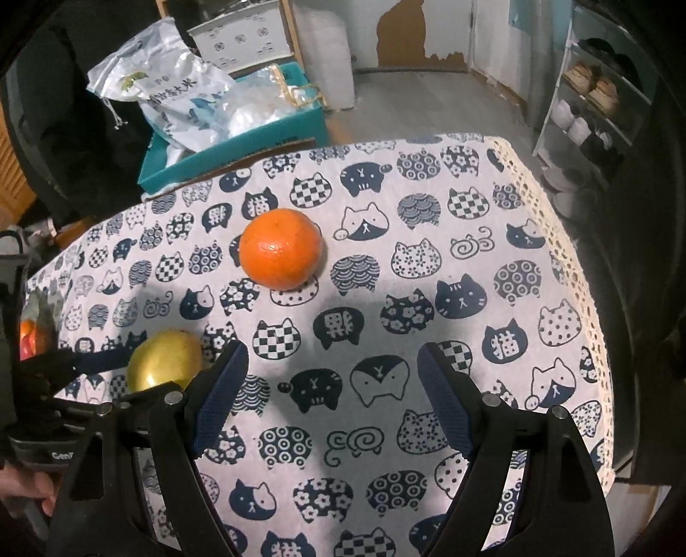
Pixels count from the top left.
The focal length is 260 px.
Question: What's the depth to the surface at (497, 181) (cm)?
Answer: About 21 centimeters from the camera.

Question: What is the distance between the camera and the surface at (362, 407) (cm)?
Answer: I'd say 17 centimeters.

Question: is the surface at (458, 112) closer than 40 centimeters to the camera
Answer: nope

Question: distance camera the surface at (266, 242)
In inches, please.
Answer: I'd say 7 inches.

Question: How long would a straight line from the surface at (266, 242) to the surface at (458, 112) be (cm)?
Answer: About 115 centimeters apart.

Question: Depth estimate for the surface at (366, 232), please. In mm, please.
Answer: Maybe 230 millimeters.

